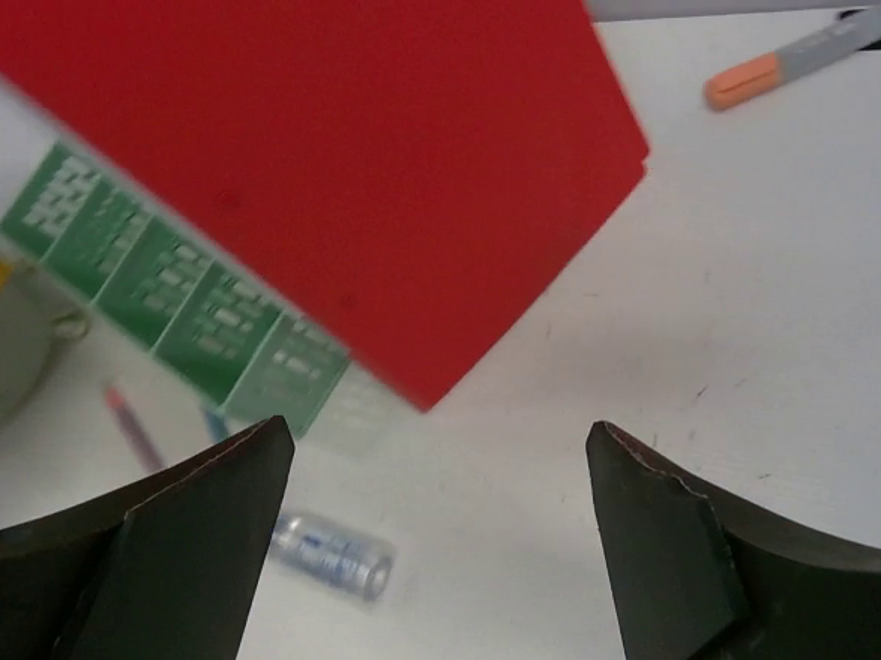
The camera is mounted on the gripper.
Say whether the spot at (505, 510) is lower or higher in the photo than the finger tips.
In the photo, the spot at (505, 510) appears lower than the finger tips.

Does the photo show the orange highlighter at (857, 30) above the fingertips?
Yes.

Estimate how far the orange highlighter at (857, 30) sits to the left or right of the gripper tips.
Best guess: 27.4cm right.

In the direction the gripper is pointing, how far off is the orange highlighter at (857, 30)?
35.1cm along the approach axis.

